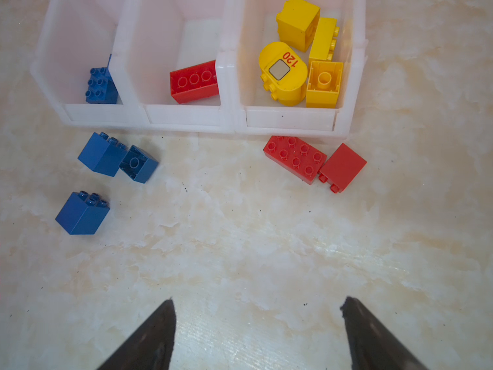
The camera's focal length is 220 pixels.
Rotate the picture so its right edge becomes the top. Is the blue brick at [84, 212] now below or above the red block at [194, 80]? below
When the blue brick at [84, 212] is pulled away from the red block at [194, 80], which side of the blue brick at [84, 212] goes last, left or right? right
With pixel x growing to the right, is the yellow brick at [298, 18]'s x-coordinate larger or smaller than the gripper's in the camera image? larger
